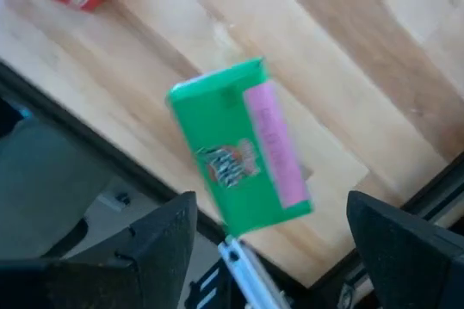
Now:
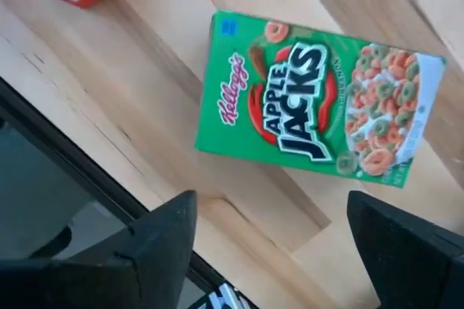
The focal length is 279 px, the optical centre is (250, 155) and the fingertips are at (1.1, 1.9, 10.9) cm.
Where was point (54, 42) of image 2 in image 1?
[66, 44]
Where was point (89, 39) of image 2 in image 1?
[95, 38]
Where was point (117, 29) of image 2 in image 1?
[119, 28]
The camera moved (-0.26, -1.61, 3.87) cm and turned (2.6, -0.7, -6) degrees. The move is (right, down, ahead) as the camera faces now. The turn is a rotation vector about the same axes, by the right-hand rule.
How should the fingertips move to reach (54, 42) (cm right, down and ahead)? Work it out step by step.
In image 1: (66, 44)
Lens distortion: small
Corrected for the turn = (66, 44) rotated by (-2.6, 0.7, 6) degrees = (86, 41)
Disparity in x = 86 - 54 = 32 px
Pixels from centre = 86 - 250 = -164 px
Depth = (focal length * move right - pixels from centre * move ahead) / disparity = (279 * (-0.26) - (-164) * 3.87) / 32 = (-72.54 - (-634.68)) / 32 = 562.14 / 32 = 17.6 cm
Right of the camera: about -12.5 cm
Down from the camera: about -7.2 cm
From the fingertips = (right, down, depth) - fingertips = (-12.5, -7.2, 17.6) - (1.1, 1.9, 10.9) = (-13.6, -9.1, 6.7) cm
Between the fingers? no
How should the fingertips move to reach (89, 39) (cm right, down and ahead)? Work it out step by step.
In image 1: (95, 38)
Lens distortion: small
Corrected for the turn = (95, 38) rotated by (-2.6, 0.7, 6) degrees = (114, 38)
Disparity in x = 114 - 89 = 25 px
Pixels from centre = 114 - 250 = -136 px
Depth = (focal length * move right - pixels from centre * move ahead) / disparity = (279 * (-0.26) - (-136) * 3.87) / 25 = (-72.54 - (-526.32)) / 25 = 453.78 / 25 = 18.2 cm
Right of the camera: about -10.6 cm
Down from the camera: about -7.7 cm
From the fingertips = (right, down, depth) - fingertips = (-10.6, -7.7, 18.2) - (1.1, 1.9, 10.9) = (-11.7, -9.6, 7.3) cm
Between the fingers? no
